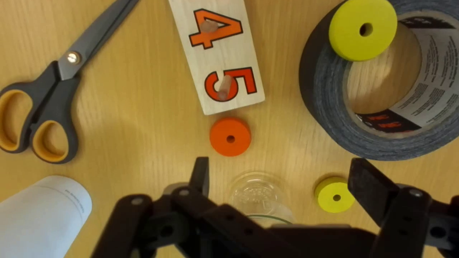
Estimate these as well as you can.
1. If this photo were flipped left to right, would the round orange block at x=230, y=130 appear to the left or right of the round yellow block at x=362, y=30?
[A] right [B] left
[A]
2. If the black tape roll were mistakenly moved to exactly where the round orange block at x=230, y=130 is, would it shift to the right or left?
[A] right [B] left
[B]
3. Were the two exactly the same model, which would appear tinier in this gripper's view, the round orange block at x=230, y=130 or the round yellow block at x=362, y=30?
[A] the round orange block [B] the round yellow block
[A]
